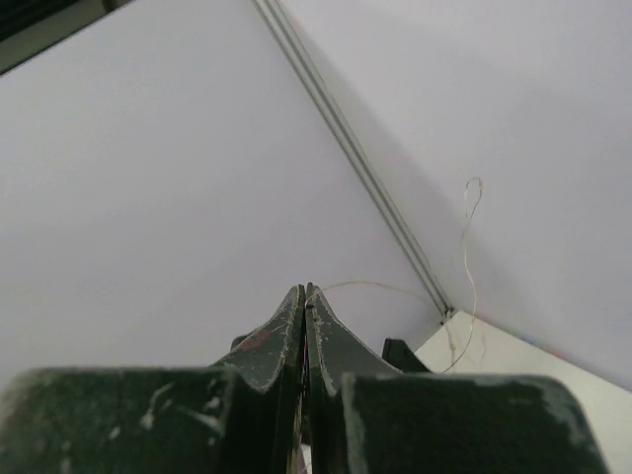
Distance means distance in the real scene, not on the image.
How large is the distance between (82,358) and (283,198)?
50.9 centimetres

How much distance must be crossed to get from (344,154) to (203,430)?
0.859 m

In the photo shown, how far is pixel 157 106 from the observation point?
723 millimetres

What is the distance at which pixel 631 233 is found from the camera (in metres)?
0.435

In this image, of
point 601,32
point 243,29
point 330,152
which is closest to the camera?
point 601,32

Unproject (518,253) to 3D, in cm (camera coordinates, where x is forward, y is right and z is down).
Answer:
(63.0, 33.2, 2.1)

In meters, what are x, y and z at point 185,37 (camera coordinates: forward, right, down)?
(0.720, -0.245, -0.381)

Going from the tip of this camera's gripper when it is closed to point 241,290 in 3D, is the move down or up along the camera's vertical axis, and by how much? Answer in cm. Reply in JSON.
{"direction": "down", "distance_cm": 8.8}

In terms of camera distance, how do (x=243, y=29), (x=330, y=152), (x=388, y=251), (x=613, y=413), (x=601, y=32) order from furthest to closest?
(x=388, y=251) > (x=330, y=152) > (x=243, y=29) > (x=613, y=413) > (x=601, y=32)

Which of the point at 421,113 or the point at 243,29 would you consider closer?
the point at 421,113

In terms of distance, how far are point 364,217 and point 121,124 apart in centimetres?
53.6

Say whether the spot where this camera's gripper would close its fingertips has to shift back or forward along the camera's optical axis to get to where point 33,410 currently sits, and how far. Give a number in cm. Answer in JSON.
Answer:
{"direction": "back", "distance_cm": 11.8}

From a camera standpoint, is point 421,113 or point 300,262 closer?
point 421,113

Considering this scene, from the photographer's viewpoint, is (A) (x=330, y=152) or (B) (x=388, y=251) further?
(B) (x=388, y=251)

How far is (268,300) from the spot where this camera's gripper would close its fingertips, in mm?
726

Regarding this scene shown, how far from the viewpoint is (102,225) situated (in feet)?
2.371

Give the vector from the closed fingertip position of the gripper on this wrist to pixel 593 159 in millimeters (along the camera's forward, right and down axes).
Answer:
(266, 305, -108)

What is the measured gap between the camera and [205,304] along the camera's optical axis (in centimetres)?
81.2

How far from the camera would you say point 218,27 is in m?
0.735

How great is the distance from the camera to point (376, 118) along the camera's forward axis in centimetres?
72.2

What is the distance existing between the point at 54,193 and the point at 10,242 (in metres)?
0.115

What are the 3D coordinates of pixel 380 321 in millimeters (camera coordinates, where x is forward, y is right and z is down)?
(970, 162, 203)

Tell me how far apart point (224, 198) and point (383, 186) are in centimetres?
35.4

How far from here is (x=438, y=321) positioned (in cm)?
102.4

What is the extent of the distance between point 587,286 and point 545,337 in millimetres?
215

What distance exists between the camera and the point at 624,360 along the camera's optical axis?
0.583 m

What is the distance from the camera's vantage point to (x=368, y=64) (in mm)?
637
